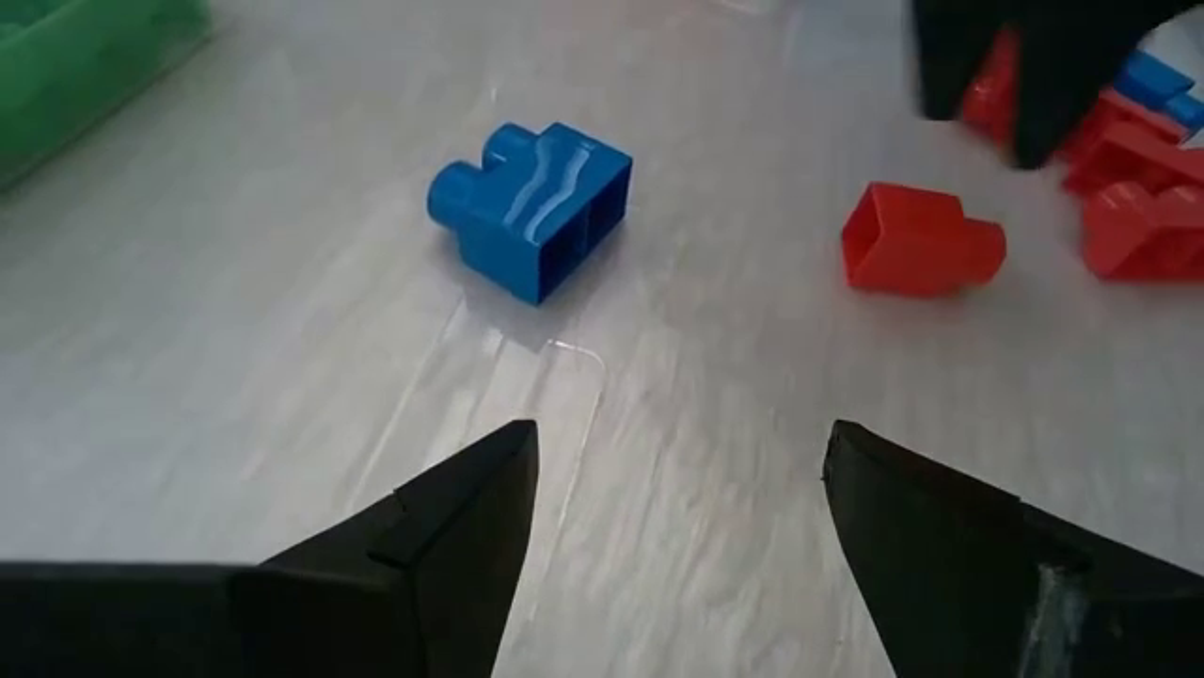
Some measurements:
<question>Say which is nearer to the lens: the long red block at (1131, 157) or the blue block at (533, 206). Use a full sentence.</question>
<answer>For the long red block at (1131, 157) versus the blue block at (533, 206), closer to the camera is the blue block.</answer>
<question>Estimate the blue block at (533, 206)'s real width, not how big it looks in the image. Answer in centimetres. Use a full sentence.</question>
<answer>Edge to edge, the blue block at (533, 206) spans 6.8 cm.</answer>
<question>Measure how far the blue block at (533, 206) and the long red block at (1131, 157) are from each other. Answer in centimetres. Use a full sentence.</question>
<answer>The direct distance between the blue block at (533, 206) and the long red block at (1131, 157) works out to 28.4 cm.</answer>
